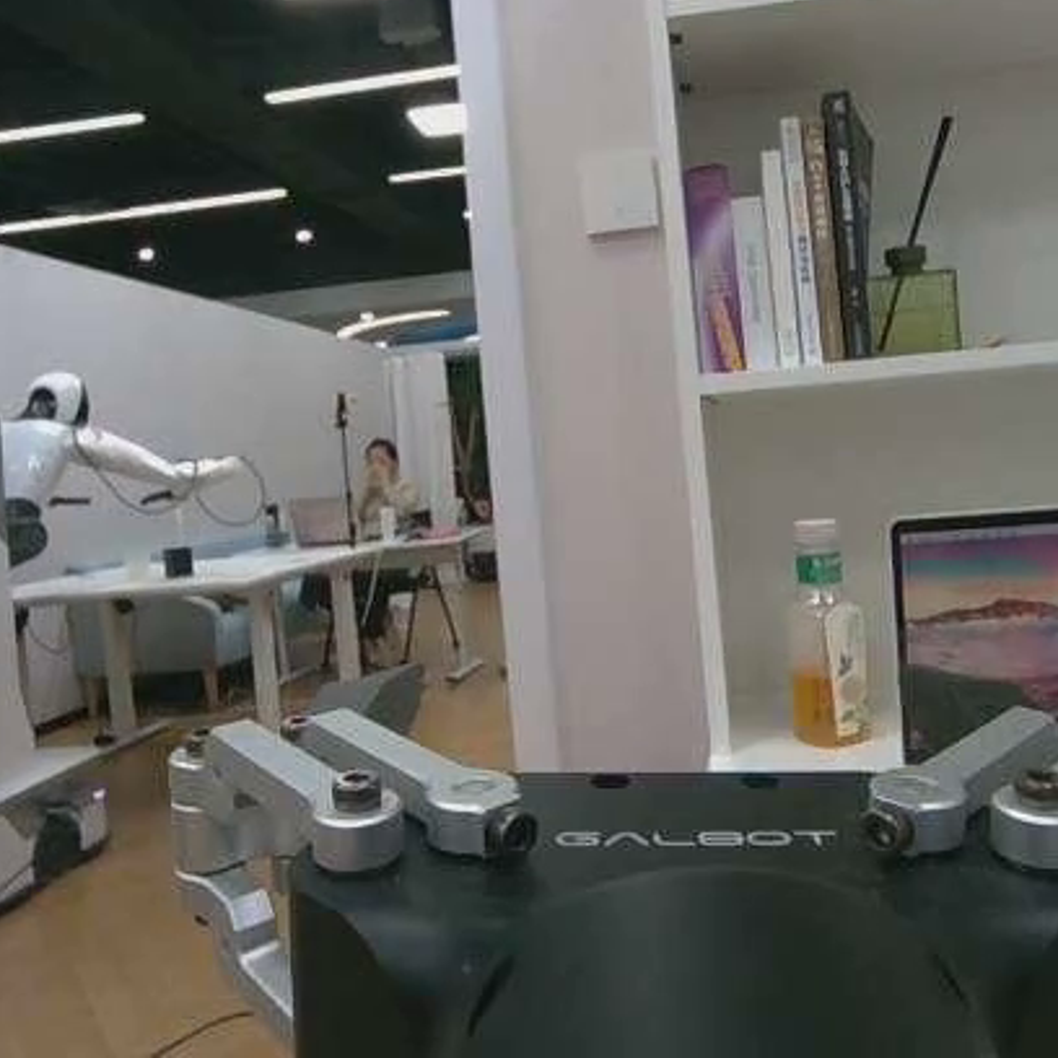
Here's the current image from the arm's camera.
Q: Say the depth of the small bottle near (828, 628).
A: The depth is 91.4 cm.
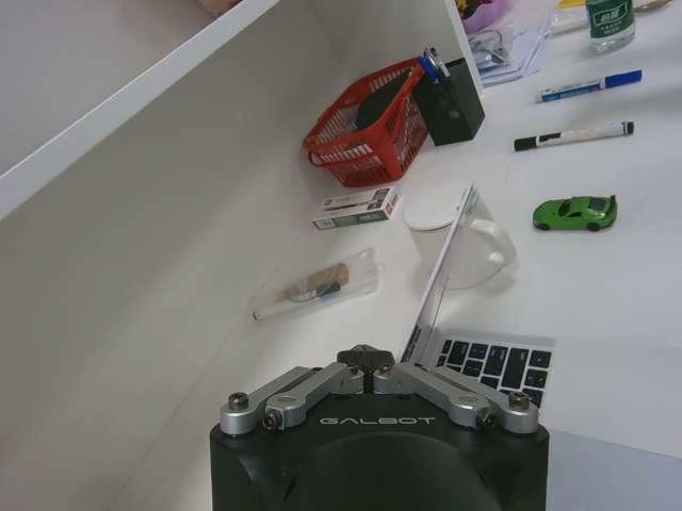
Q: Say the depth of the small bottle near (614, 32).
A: The depth is 64.8 cm.
